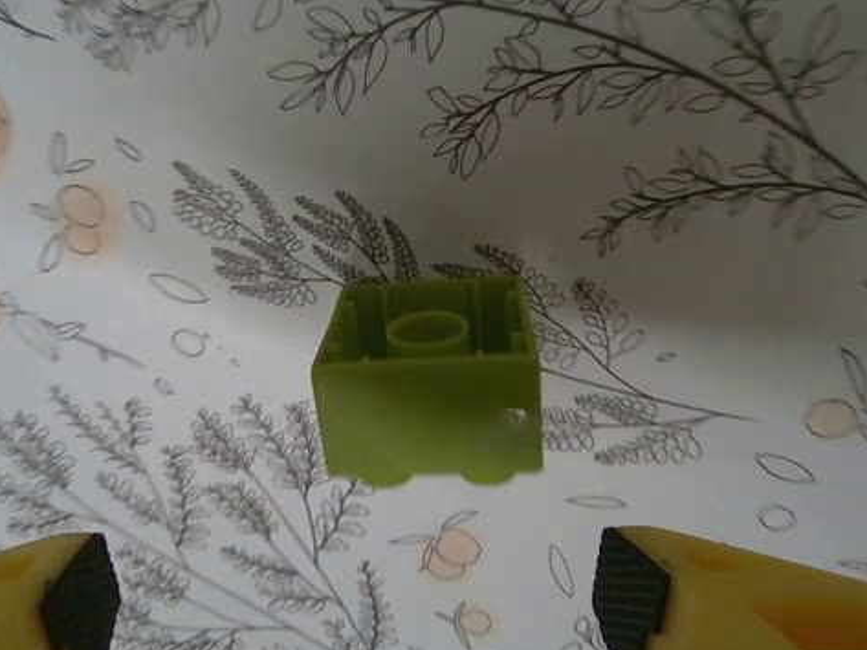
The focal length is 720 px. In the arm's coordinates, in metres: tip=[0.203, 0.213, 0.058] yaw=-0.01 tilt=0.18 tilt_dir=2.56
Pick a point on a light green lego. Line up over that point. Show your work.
Light green lego: at (426, 368)
Where the gripper would land: (371, 493)
Error right in the image ≈ 0.008 m
Error up in the image ≈ 0.022 m
Image right, in the arm's axes = (cos(yaw), sin(yaw)) = (cos(-0.01), sin(-0.01)) = (1.000, -0.010)
Image up, in the arm's axes = (-sin(yaw), cos(yaw)) = (0.010, 1.000)
Move = error right × image right + error up × image up = 0.008 × (1.000, -0.010) + 0.022 × (0.010, 1.000) = (0.008, 0.022) m
Goal = tip + move = (0.203, 0.213) + (0.008, 0.022) = (0.211, 0.235) m
Distance to move = √(0.008² + 0.022²) = 0.023 m
Lined up already (within 0.02 m)? 0.023 ≥ 0.02, so no
